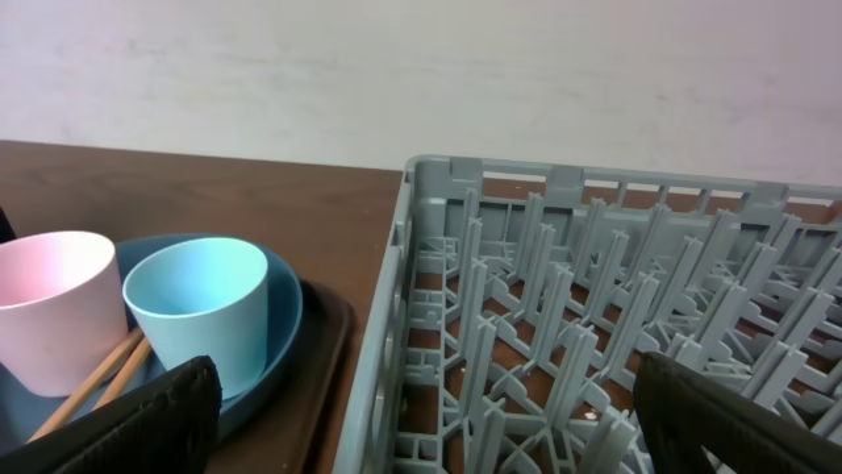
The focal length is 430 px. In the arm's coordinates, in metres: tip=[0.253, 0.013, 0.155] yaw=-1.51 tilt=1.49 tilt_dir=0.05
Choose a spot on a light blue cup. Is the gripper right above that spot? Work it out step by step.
Light blue cup: pixel (194, 289)
Going straight down, the gripper lands: below the image
Gap right in the image ≈ -0.144 m
Gap up in the image ≈ 0.159 m
Image right, in the arm's axes = (cos(yaw), sin(yaw)) = (cos(-1.51), sin(-1.51)) = (0.061, -0.998)
Image up, in the arm's axes = (-sin(yaw), cos(yaw)) = (0.998, 0.061)
Move = gap right * image right + gap up * image up = -0.144 * (0.061, -0.998) + 0.159 * (0.998, 0.061) = (0.150, 0.153) m
Goal = tip + move = (0.253, 0.013) + (0.150, 0.153) = (0.403, 0.166) m
Distance to move = sqrt(0.150^2 + 0.153^2) = 0.214 m
Lined up (within 0.02 m)? 0.214 >= 0.02, so no
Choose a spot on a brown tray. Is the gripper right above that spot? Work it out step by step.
Brown tray: pixel (267, 447)
Going straight down, the gripper lands: below the image
Gap right in the image ≈ -0.082 m
Gap up in the image ≈ 0.088 m
Image right, in the arm's axes = (cos(yaw), sin(yaw)) = (cos(-1.51), sin(-1.51)) = (0.061, -0.998)
Image up, in the arm's axes = (-sin(yaw), cos(yaw)) = (0.998, 0.061)
Move = gap right * image right + gap up * image up = -0.082 * (0.061, -0.998) + 0.088 * (0.998, 0.061) = (0.083, 0.087) m
Goal = tip + move = (0.253, 0.013) + (0.083, 0.087) = (0.336, 0.100) m
Distance to move = sqrt(0.083^2 + 0.087^2) = 0.120 m
Lined up (within 0.02 m)? 0.120 >= 0.02, so no
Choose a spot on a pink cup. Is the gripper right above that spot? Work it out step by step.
Pink cup: pixel (62, 310)
Going straight down, the gripper lands: below the image
Gap right in the image ≈ -0.189 m
Gap up in the image ≈ 0.112 m
Image right, in the arm's axes = (cos(yaw), sin(yaw)) = (cos(-1.51), sin(-1.51)) = (0.061, -0.998)
Image up, in the arm's axes = (-sin(yaw), cos(yaw)) = (0.998, 0.061)
Move = gap right * image right + gap up * image up = -0.189 * (0.061, -0.998) + 0.112 * (0.998, 0.061) = (0.100, 0.195) m
Goal = tip + move = (0.253, 0.013) + (0.100, 0.195) = (0.353, 0.208) m
Distance to move = sqrt(0.100^2 + 0.195^2) = 0.219 m
Lined up (within 0.02 m)? 0.219 >= 0.02, so no
